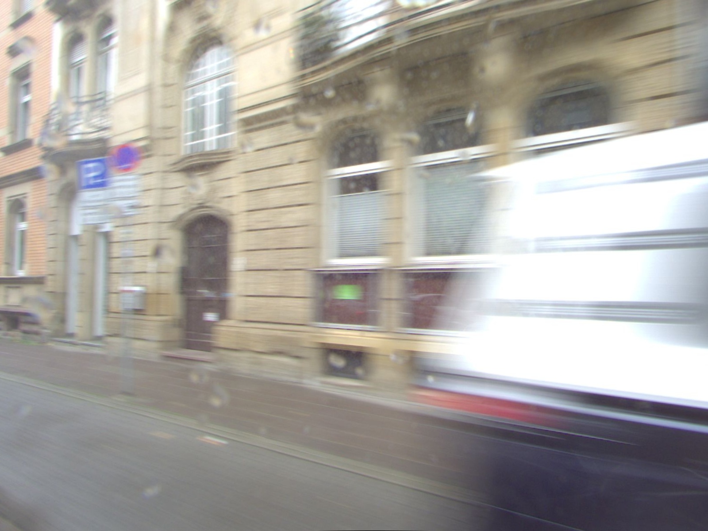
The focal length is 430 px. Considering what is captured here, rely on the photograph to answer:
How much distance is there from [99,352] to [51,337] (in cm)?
247

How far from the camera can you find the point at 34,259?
1146 centimetres

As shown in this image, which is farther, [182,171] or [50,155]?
[50,155]

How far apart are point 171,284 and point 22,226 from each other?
23.5ft

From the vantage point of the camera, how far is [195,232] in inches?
337

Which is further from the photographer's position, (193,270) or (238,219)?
(193,270)

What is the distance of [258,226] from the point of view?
23.2 ft

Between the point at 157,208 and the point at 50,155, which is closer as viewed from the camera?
the point at 157,208

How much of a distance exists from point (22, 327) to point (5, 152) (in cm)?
495

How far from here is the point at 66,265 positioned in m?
10.8

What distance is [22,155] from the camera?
1215 cm

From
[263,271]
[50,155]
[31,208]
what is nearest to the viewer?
[263,271]

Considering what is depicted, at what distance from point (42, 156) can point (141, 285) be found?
5103 mm

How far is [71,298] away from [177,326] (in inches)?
171

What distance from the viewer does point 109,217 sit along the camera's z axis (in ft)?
20.4

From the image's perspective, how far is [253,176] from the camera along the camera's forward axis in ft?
23.6

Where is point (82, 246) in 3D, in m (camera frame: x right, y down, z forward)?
(-6.77, -0.46, 11.10)

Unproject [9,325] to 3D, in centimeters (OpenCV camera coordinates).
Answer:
(-943, 157, 1223)

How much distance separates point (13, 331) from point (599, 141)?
14.7 meters

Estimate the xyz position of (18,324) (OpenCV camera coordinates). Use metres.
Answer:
(-9.27, 1.57, 12.34)

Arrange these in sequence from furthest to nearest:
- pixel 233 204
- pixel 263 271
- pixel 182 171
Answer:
pixel 182 171, pixel 233 204, pixel 263 271

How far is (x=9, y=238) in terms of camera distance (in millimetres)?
12420

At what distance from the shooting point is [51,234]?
35.7ft
